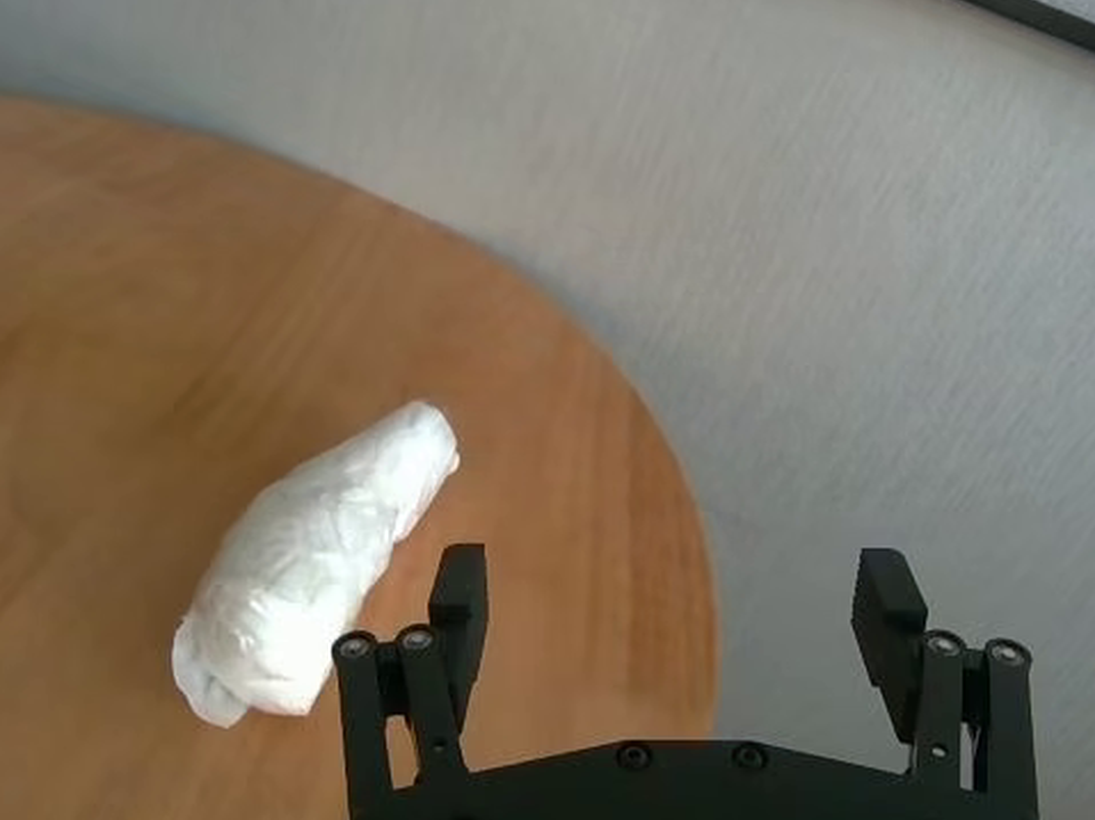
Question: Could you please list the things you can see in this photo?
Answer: A white wrapped bundle, a wooden surface, a grey background surface and a black gripper.

Question: Give your best guess for how wide the object at [316, 556] is.
Answer: 1.8 inches

Question: What's the biggest dimension of the object at [316, 556]?
Answer: 4.7 inches

Question: From where this photo was taken, how far away is the tabletop at [85, 350]?
Answer: 14.8 inches

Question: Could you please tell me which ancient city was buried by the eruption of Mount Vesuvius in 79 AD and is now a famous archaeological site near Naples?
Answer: That city was Pompeii.

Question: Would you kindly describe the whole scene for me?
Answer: A crumpled white bundle lies on a brown wooden surface with a curved edge. Beyond the edge is a plain grey surface, with a dark strip in the top right corner. The two fingers of a black gripper reach in from the bottom of the picture, standing open.

